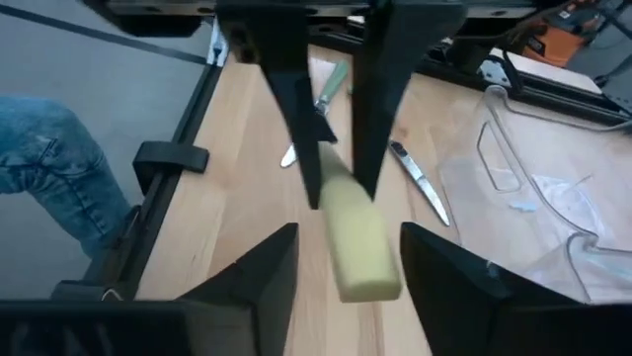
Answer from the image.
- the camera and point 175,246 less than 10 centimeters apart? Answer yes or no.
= no
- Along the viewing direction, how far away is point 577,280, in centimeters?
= 19.3
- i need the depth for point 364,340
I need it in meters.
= 0.239
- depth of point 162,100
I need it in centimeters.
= 134.7
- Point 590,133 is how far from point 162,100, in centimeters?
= 140.5
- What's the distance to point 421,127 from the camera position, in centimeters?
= 41.7
